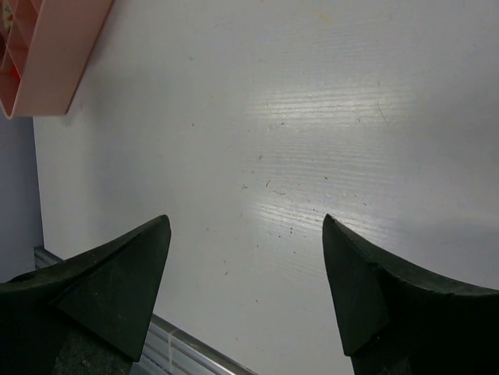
Query: Would you say the pink tray seen at 54,33 is less than 68 centimeters from the gripper's fingertips? Write 1 for yes and 0 for no.
Result: 1
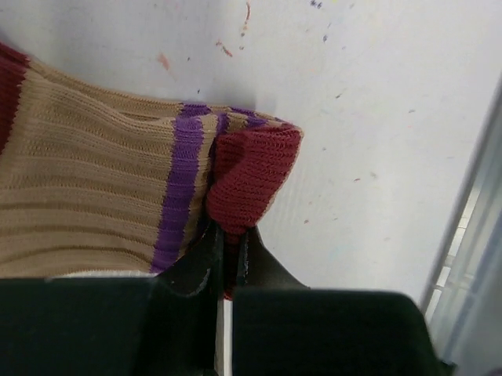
Query: Would you say the partly argyle sock seen at 107,176 is less than 3 centimeters from the gripper's fingertips? Write 1 for yes and 0 for no.
Result: 0
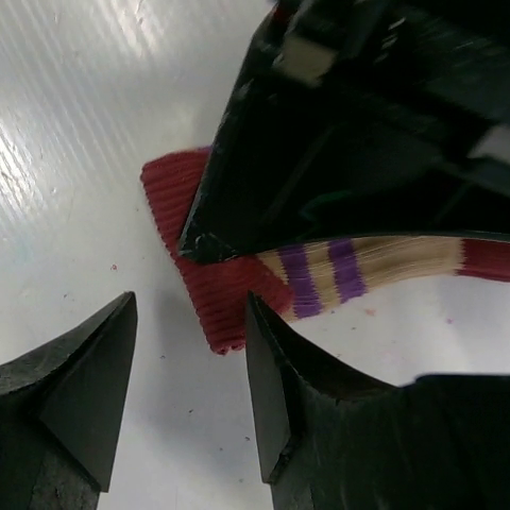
Query: Would you say the partly argyle sock seen at 307,278 is less than 2 centimeters from the gripper's fingertips? Write 1 for yes and 0 for no.
Result: 0
